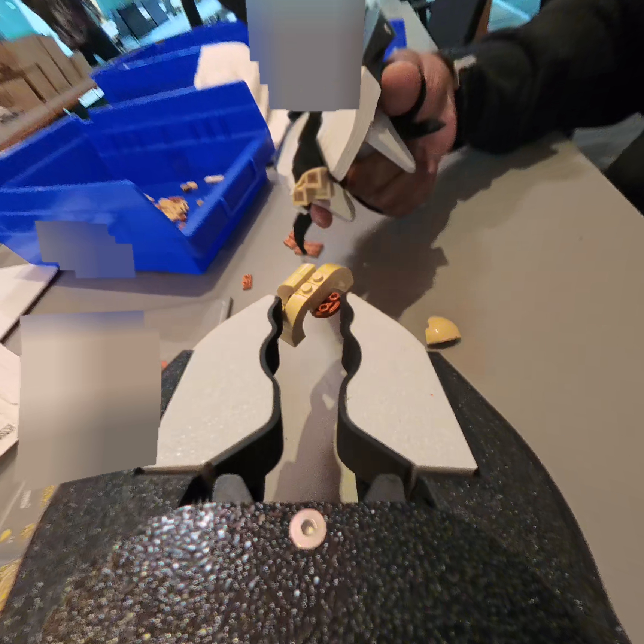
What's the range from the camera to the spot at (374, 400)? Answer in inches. Looks like 3.0 in.
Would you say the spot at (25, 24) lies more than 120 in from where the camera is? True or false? true
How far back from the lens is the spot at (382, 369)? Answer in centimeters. I'd estimate 8.7 cm.
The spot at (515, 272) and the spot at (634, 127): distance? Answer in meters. I'd say 2.051 m.
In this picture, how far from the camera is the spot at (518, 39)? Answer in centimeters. It's 26.2 cm away.
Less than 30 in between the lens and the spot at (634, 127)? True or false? false
